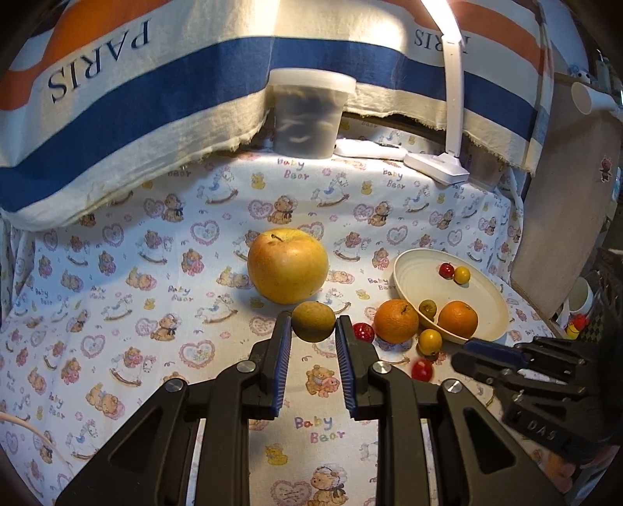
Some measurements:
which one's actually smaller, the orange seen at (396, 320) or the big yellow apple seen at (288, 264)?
The orange
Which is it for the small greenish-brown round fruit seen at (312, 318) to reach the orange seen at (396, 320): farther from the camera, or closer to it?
Farther
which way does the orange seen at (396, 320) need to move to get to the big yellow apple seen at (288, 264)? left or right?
Left
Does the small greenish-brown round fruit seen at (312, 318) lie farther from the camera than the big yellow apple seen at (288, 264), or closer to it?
Closer
